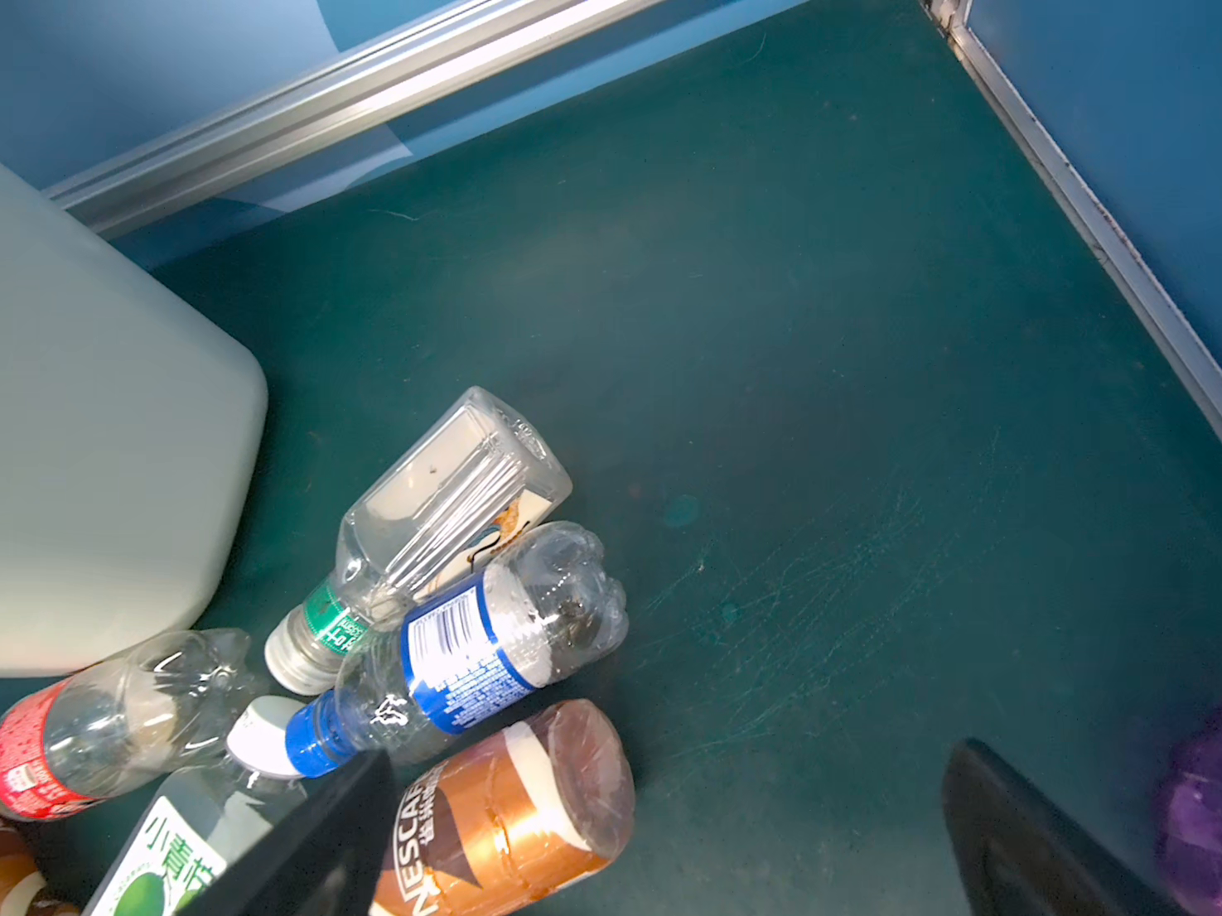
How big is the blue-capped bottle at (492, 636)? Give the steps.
True span: about 15.5 cm
Opposite edges: (289, 756), (604, 571)
Apparent span = sqrt((604 - 289)^2 + (756 - 571)^2) = 365 px
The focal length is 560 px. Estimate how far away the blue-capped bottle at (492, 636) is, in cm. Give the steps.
Distance from the camera = focal length * true span / apparent span = 560 * 15.5 / 365 = 23.8 cm
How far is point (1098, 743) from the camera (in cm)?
21.3
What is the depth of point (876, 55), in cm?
36.1
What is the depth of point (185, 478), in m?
0.299
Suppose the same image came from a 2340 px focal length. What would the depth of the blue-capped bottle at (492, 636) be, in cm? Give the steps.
Distance from the camera = focal length * true span / apparent span = 2340 * 15.5 / 365 = 99.4 cm
